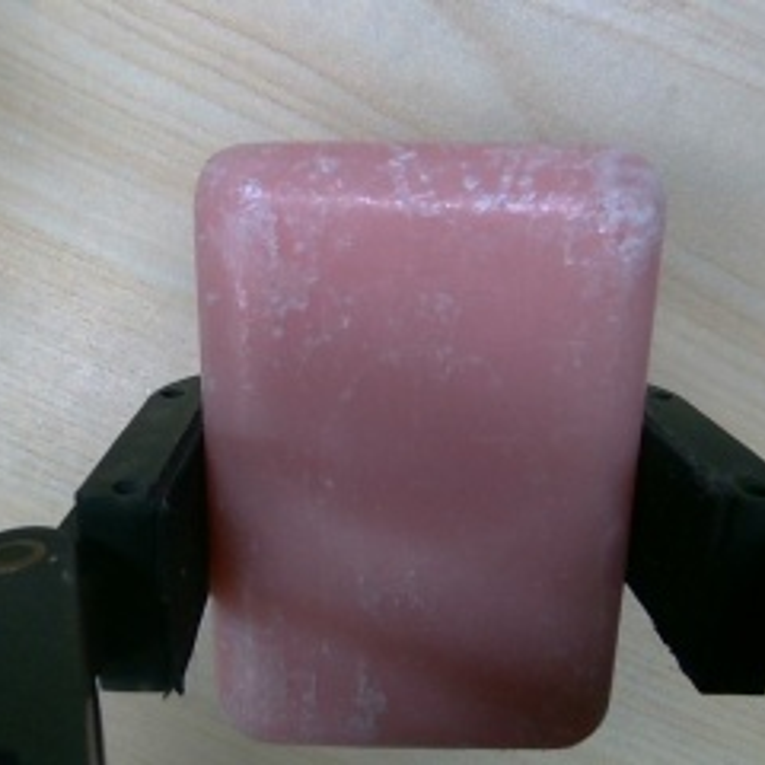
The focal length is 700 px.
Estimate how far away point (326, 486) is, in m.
0.07
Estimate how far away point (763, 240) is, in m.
0.13
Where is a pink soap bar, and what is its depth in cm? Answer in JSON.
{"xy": [428, 275], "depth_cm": 6.5}
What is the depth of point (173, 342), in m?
0.14
